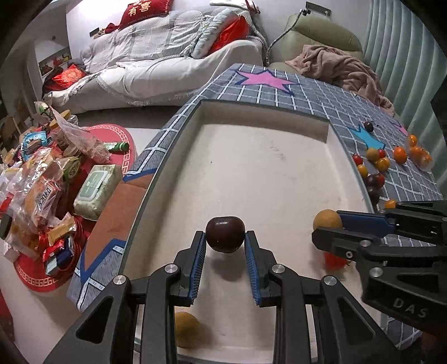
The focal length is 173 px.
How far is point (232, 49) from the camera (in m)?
0.682
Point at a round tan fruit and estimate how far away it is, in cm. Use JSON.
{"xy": [327, 219], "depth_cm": 11.7}
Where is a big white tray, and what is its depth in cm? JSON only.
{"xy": [262, 174], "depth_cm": 18.8}
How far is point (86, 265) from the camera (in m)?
0.115
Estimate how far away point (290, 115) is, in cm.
23.2
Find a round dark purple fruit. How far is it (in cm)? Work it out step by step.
Location: (225, 234)
Edges: (204, 235), (245, 235)
Apparent size = 245 - 204 = 41 px
Physical size ≈ 2.8 cm
Depth = focal length · physical size / apparent size = 173 · 2.8 / 41 = 11.8 cm
